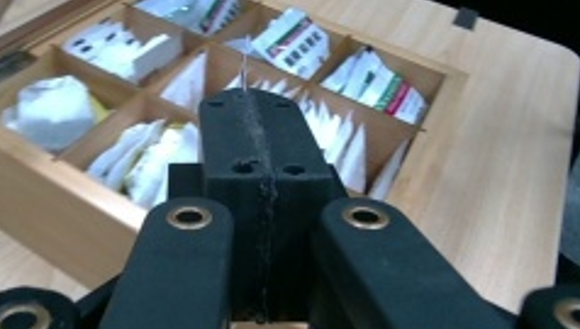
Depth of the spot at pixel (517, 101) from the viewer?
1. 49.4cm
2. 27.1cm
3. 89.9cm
1. 49.4cm

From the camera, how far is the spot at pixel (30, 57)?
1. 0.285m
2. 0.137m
1. 0.285m

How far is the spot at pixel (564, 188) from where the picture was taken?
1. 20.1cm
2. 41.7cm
2. 41.7cm

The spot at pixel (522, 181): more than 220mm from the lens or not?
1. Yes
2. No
1. Yes

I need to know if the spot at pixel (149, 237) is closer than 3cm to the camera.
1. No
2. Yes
1. No

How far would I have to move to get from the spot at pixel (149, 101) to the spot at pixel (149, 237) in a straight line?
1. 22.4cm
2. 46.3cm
1. 22.4cm

